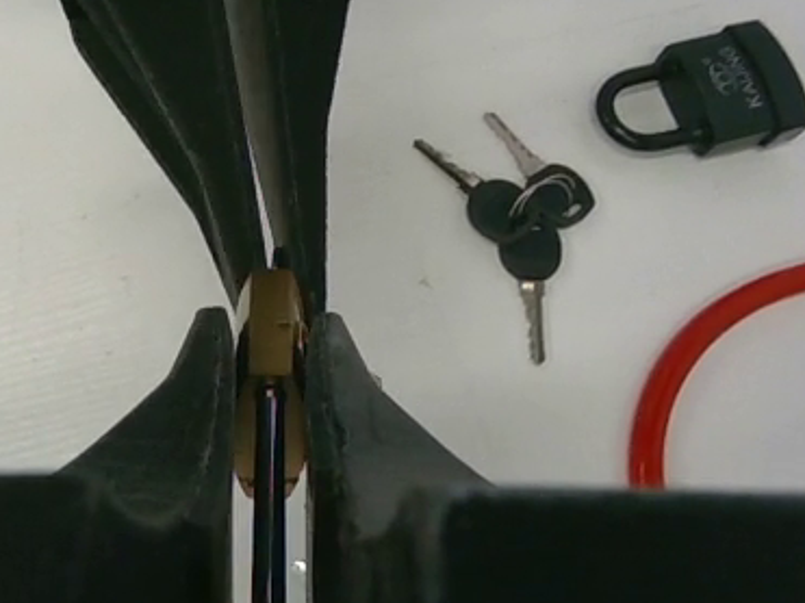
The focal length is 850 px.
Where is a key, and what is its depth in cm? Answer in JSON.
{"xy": [530, 257], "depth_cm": 35.3}
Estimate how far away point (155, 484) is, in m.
0.075
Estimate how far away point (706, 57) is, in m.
0.379
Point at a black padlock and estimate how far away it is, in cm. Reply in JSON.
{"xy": [730, 83], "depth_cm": 37.1}
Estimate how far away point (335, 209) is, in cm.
36.1
